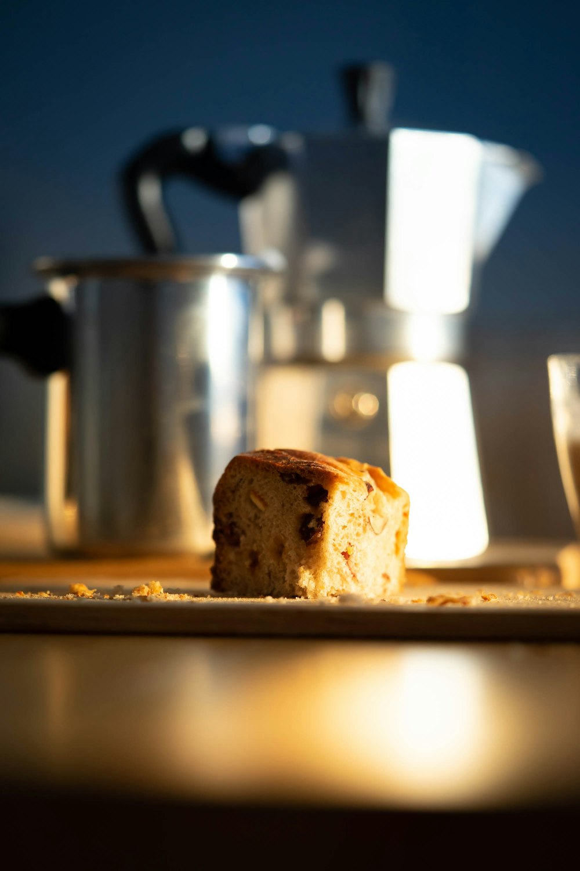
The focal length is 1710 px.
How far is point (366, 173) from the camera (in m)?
0.650
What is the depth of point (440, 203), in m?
0.659
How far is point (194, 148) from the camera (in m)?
0.641
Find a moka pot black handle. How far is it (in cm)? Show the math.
Location: (200, 165)
Endpoints: (125, 208), (276, 135)
Span in the image = sqrt((276 - 125)^2 + (208 - 135)^2) = 168 px
True span ≈ 6.3 cm
Distance = focal length * true span / span in the image = 1710 * 6.3 / 168 = 64.1 cm
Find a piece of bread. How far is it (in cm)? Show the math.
Location: (307, 527)
Endpoints: (215, 520), (406, 534)
Span in the image = sqrt((406 - 215)^2 + (534 - 520)^2) = 192 px
True span ≈ 5.2 cm
Distance = focal length * true span / span in the image = 1710 * 5.2 / 192 = 46.3 cm
